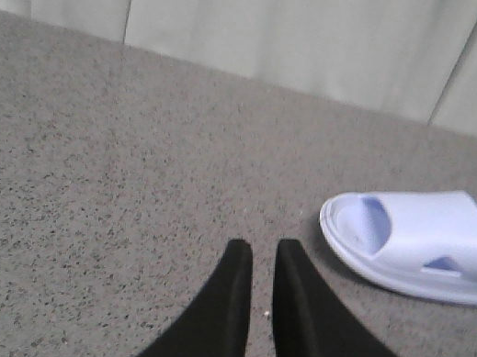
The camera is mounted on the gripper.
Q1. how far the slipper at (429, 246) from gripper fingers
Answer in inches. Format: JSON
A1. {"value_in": 9.9}

